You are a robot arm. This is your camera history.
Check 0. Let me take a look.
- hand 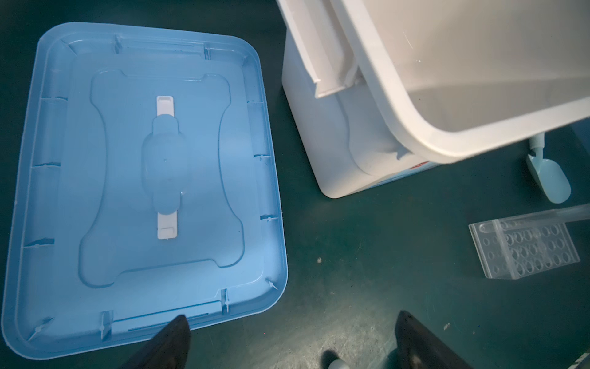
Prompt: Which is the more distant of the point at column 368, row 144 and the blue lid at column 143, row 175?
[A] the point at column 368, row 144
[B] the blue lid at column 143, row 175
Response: B

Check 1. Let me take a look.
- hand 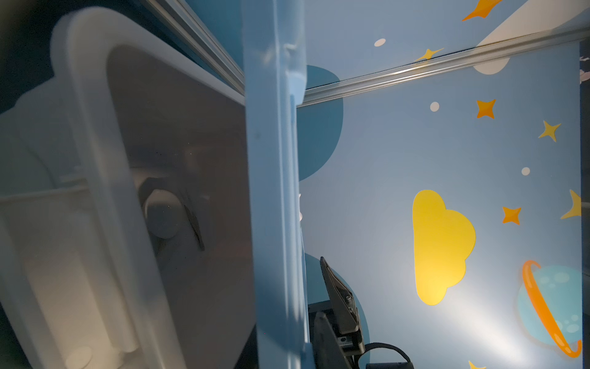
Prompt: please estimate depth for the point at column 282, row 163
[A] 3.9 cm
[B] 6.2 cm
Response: B

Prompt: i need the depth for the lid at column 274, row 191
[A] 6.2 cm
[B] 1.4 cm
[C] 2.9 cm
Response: A

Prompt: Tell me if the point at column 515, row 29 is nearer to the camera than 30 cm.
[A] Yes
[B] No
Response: B

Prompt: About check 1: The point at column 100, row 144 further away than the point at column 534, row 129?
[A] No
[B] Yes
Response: A

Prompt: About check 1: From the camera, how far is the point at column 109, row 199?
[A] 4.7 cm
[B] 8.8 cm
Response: B

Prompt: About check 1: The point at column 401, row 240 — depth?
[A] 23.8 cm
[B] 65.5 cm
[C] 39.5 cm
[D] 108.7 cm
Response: B

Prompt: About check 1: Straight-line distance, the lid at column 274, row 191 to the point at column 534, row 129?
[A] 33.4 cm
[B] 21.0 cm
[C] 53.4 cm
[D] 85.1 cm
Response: D

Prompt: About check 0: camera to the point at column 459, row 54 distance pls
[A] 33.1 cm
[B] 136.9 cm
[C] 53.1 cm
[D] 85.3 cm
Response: A

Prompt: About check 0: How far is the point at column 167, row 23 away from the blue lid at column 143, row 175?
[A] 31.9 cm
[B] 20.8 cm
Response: B

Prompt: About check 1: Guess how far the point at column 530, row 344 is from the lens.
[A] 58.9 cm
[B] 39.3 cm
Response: A

